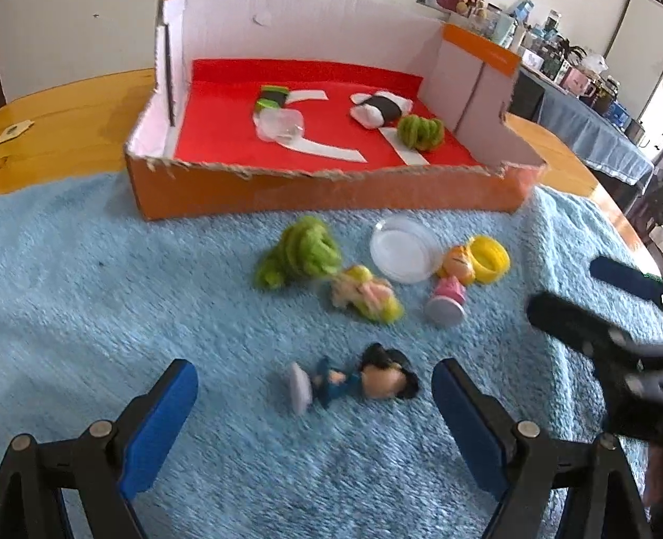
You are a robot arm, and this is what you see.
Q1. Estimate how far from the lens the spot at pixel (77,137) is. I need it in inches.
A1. about 8.1 inches

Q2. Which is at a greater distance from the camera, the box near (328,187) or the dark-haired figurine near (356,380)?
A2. the box

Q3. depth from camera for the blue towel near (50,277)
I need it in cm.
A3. about 12.4 centimeters

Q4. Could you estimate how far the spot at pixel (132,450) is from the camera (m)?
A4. about 0.059 meters

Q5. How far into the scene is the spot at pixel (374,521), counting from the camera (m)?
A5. about 0.098 meters

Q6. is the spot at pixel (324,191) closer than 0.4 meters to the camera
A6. yep

